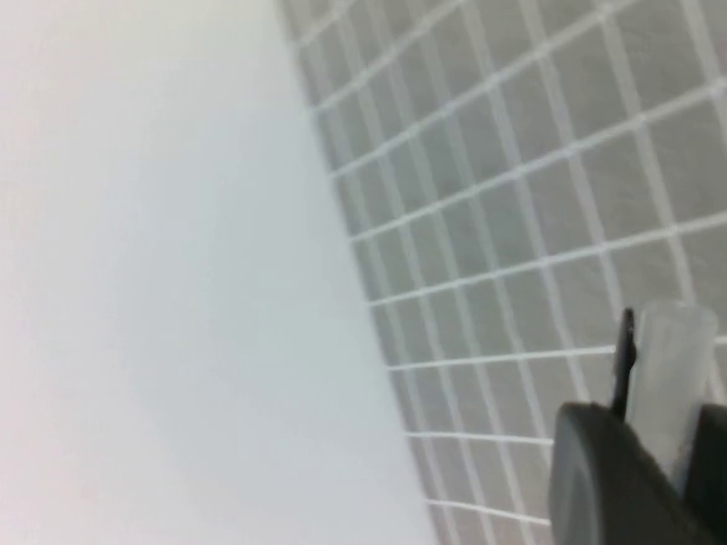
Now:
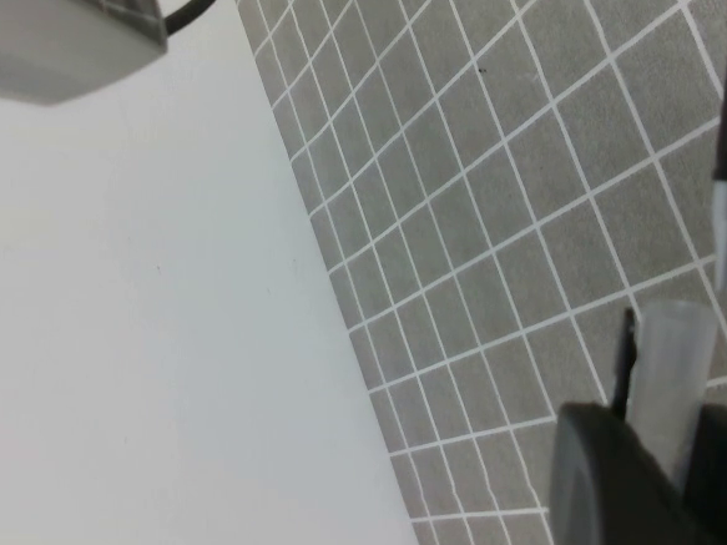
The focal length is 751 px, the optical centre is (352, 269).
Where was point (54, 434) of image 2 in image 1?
[61, 240]
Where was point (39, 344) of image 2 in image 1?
[46, 146]
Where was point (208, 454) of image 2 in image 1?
[219, 279]
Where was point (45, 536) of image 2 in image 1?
[50, 340]
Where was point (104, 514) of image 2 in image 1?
[111, 325]
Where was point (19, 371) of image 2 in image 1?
[24, 170]
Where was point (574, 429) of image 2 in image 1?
on the gripper
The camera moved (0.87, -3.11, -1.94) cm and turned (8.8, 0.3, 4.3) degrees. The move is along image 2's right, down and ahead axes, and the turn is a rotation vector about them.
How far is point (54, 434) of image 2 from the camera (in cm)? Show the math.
Same point in image 1: (61, 240)
Lens distortion: small
Corrected for the turn = (61, 240) rotated by (-8.8, -0.3, -4.3) degrees = (57, 378)
Shift in y = 378 - 434 = -56 px
Pixels from centre = 378 - 269 = 109 px
Depth = (focal length * move down - pixels from centre * move ahead) / shift = (751 * (-3.11) - 109 * (-1.94)) / (-56) = (-2335.61 - (-211.46)) / (-56) = -2124.15 / (-56) = 37.9 cm
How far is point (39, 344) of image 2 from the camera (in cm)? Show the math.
Same point in image 1: (46, 146)
Lens distortion: small
Corrected for the turn = (46, 146) rotated by (-8.8, -0.3, -4.3) degrees = (41, 285)
Shift in y = 285 - 344 = -59 px
Pixels from centre = 285 - 269 = 16 px
Depth = (focal length * move down - pixels from centre * move ahead) / shift = (751 * (-3.11) - 16 * (-1.94)) / (-59) = (-2335.61 - (-31.04)) / (-59) = -2304.57 / (-59) = 39.1 cm
